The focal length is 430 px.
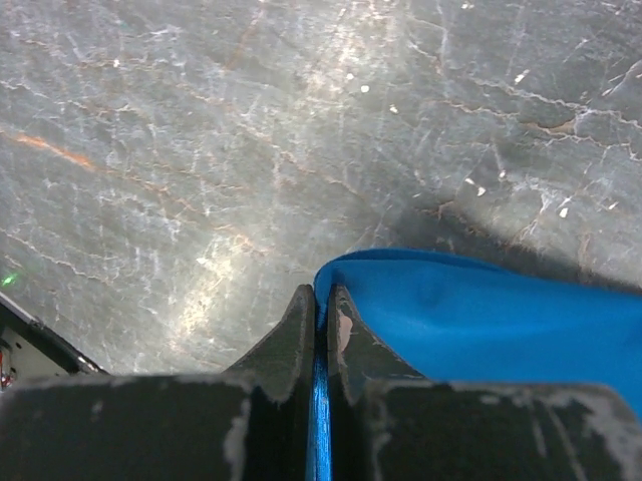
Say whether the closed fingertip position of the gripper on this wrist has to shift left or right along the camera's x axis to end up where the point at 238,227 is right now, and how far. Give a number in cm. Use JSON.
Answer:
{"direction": "left", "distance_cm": 4.3}

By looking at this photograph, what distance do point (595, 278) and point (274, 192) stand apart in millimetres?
141

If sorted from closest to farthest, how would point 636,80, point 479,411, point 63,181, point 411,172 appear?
point 479,411, point 636,80, point 411,172, point 63,181

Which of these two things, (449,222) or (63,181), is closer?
(449,222)

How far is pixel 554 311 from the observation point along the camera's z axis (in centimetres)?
17.5

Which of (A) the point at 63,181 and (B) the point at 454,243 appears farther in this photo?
(A) the point at 63,181

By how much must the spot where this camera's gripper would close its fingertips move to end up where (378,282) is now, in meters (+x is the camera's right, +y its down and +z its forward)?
(0.022, -0.003, 0.018)

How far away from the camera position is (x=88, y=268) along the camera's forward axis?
28.3cm

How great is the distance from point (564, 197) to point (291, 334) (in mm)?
121

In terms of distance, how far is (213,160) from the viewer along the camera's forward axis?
21.0 centimetres

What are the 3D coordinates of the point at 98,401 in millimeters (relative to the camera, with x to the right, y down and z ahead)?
(-17, 12, 33)

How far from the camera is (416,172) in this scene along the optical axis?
177 mm

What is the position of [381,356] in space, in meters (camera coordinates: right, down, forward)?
(0.012, 0.023, 0.086)

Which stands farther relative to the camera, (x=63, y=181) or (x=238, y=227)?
(x=63, y=181)

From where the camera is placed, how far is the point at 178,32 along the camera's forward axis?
0.614 ft

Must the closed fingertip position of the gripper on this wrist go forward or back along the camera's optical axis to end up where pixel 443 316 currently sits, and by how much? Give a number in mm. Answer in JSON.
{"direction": "forward", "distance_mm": 32}

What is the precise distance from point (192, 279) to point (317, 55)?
146 mm

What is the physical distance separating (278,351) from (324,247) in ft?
0.402

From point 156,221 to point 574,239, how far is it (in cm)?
20.5

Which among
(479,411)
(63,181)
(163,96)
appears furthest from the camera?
(63,181)

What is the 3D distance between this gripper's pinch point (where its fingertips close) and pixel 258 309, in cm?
10.4

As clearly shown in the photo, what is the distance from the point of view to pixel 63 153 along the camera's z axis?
0.803ft

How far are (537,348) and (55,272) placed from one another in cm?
30.0

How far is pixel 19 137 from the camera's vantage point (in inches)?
9.92

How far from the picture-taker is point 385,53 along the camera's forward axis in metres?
0.161

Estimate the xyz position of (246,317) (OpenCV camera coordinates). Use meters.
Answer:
(-0.043, 0.044, 0.251)

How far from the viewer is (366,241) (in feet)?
0.656
